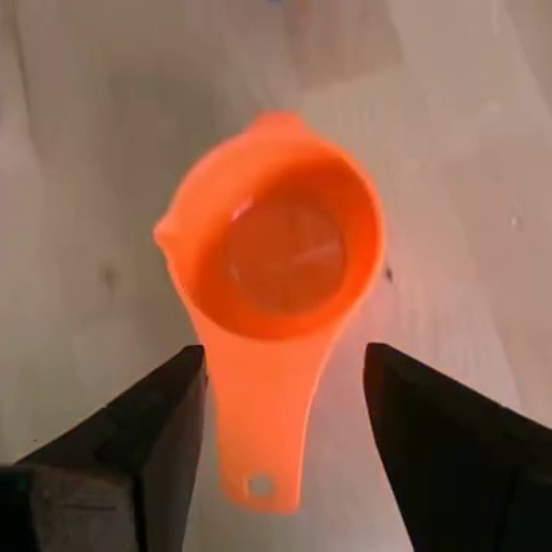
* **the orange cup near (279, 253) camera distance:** 20.4 cm
